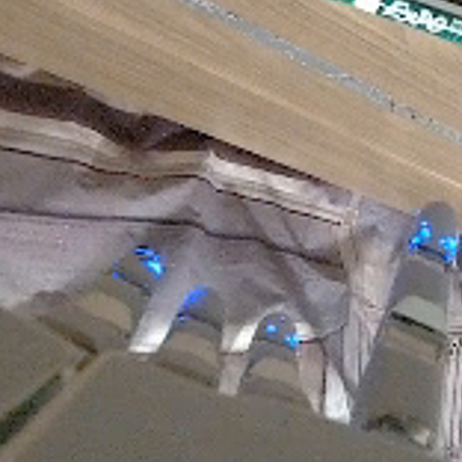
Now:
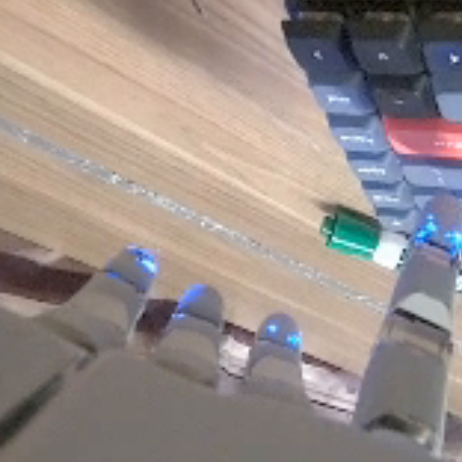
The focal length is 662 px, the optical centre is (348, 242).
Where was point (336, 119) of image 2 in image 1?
out of view
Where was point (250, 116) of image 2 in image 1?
out of view
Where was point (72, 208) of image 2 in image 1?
out of view
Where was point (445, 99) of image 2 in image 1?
out of view
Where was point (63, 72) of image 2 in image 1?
out of view
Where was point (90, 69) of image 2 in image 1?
out of view
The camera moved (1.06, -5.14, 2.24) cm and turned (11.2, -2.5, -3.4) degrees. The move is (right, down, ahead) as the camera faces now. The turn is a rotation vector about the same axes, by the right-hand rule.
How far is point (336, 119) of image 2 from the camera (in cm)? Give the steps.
Match in image 1: out of view, so can't triangulate
Depth ≈ 20.2 cm
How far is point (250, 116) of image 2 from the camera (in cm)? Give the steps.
Match in image 1: out of view, so can't triangulate
Depth ≈ 25.8 cm
